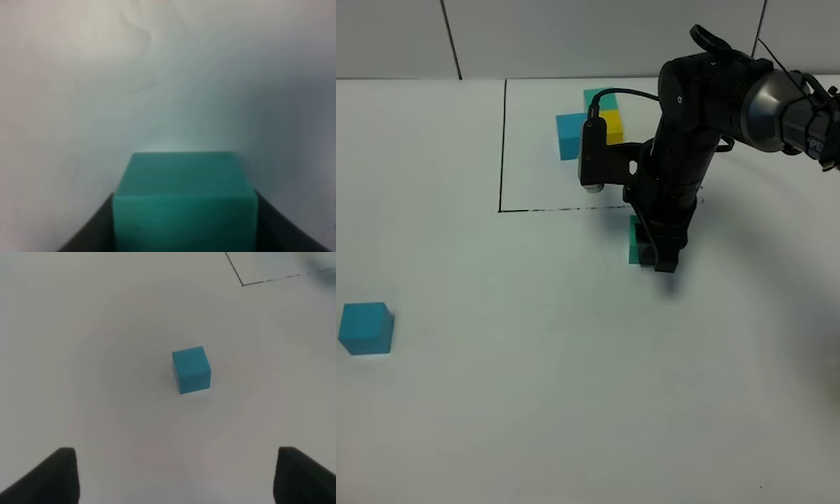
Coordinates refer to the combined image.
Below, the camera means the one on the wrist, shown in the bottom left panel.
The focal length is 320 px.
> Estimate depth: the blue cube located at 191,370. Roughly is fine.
38 cm
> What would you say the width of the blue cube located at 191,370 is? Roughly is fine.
4 cm
